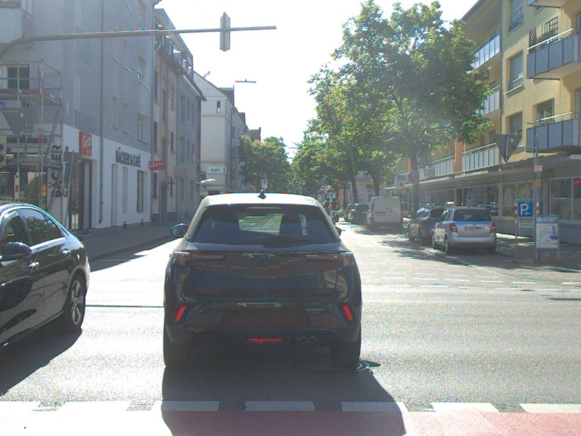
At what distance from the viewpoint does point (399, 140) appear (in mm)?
34507

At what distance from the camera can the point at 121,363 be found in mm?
7048

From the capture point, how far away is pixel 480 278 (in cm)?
1636

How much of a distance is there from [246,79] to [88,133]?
68.2 feet

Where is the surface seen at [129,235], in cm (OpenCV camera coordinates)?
(-692, 73, 3277)

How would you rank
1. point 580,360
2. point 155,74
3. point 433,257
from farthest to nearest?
point 155,74
point 433,257
point 580,360

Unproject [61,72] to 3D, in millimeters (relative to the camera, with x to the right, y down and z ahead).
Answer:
(-7703, -4642, 25593)

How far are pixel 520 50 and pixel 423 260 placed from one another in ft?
59.6

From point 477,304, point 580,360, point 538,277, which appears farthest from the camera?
point 538,277

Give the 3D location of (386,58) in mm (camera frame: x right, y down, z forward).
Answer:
(4175, -6569, 32849)

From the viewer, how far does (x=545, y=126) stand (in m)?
28.5

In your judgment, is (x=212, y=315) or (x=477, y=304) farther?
(x=477, y=304)

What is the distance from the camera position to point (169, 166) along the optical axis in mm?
49421

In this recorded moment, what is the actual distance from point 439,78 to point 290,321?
26.8 metres

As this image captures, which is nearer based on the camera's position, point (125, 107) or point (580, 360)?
point (580, 360)

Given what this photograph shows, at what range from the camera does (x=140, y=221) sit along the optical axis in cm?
3923

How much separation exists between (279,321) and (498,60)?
38.2 meters

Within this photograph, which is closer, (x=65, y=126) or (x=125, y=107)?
(x=65, y=126)

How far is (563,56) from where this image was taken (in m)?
27.1

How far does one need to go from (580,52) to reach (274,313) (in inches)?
919

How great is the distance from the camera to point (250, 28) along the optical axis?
1902 cm

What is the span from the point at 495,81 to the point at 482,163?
17.4 feet

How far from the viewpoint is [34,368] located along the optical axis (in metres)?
6.81
